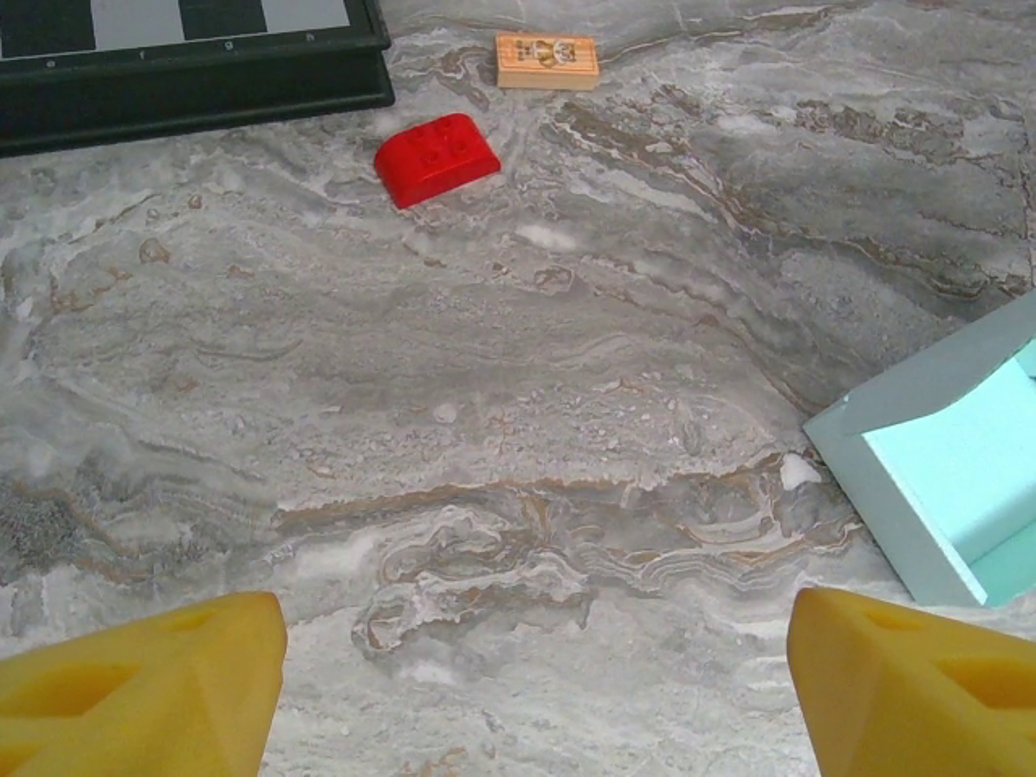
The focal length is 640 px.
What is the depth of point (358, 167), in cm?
34.8
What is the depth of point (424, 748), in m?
0.26
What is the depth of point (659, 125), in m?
0.39
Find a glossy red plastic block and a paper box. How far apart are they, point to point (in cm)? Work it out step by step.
Glossy red plastic block: pixel (441, 154), depth ~ 33.5 cm
Paper box: pixel (929, 445), depth ~ 33.4 cm
Gap across the image ~ 30.2 cm
Depth gap = 33.5 - 33.4 = 0.1 cm
Total distance = sqrt(gap across the image**2 + depth gap**2) = sqrt(30.2**2 + 0.1**2) = 30.2 cm
